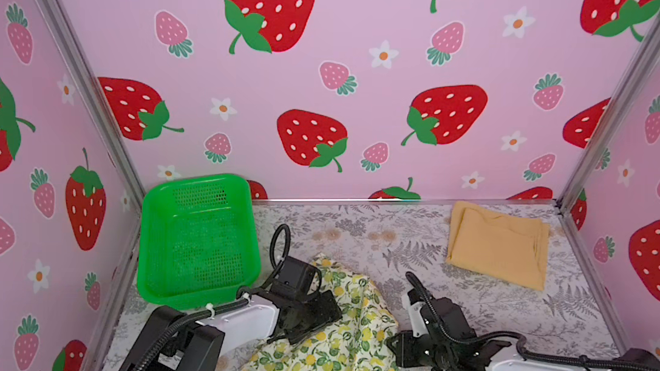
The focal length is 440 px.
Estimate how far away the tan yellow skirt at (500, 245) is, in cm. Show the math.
Opposite edges: (450, 231), (549, 259)
Real span: about 25.2 cm
Span in pixels = sqrt((549 - 450)^2 + (259 - 231)^2) = 103 px
Depth = focal length * real span / span in pixels = 440 * 25.2 / 103 = 107.7 cm
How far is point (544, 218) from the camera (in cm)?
121.3
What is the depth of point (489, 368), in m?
0.64
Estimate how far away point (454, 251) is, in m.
1.11
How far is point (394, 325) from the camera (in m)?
0.94
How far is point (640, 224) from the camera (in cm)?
96.3
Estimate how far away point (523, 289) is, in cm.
106.2
